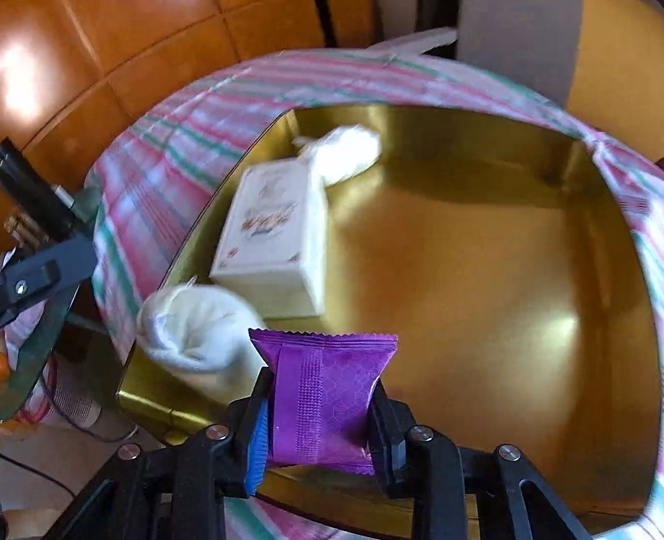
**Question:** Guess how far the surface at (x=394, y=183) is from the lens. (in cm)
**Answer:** 23.6 cm

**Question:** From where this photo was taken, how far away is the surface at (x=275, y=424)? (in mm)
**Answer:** 89 mm

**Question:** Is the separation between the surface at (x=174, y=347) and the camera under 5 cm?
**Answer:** No

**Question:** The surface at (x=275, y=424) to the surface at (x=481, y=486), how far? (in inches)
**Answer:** 2.7 in

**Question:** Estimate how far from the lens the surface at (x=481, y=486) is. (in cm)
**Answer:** 5.9 cm

